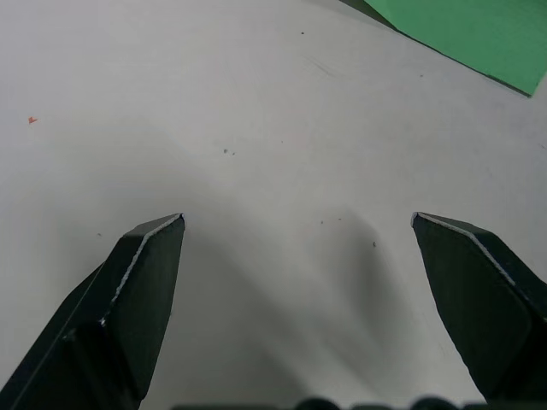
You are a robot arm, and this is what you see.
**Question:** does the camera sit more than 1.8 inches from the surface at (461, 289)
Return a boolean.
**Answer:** true

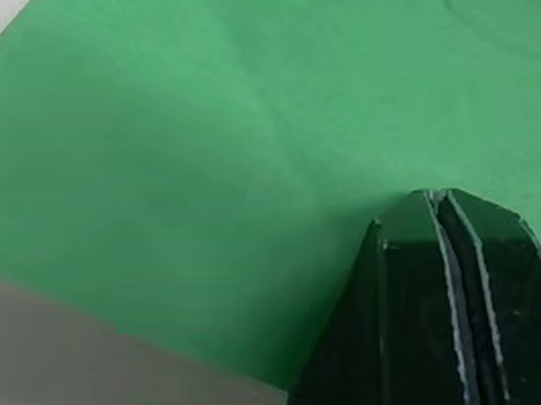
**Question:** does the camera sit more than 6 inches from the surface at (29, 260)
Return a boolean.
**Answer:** false

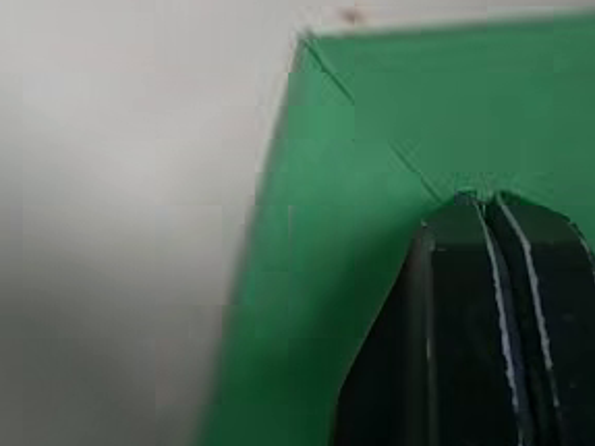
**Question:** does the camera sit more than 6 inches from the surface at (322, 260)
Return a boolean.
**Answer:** false

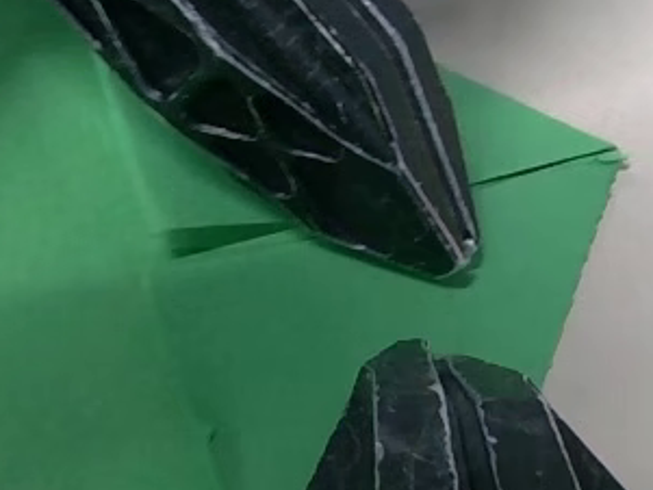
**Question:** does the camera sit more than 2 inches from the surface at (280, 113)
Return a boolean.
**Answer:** true

